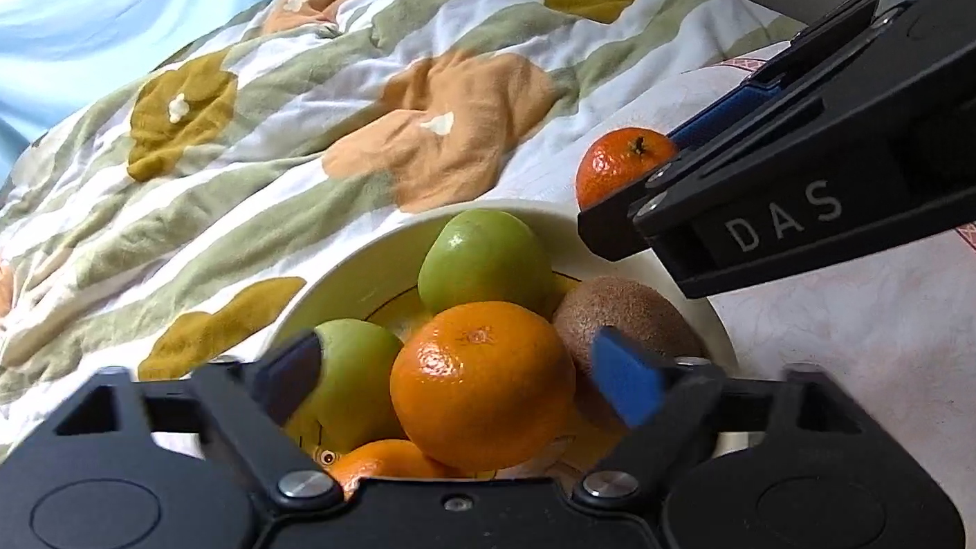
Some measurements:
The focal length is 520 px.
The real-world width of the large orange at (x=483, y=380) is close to 6 cm.
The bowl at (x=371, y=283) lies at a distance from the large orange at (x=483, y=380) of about 10 cm.
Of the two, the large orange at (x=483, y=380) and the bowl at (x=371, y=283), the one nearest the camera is the large orange.
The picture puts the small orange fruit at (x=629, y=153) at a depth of 15 cm.
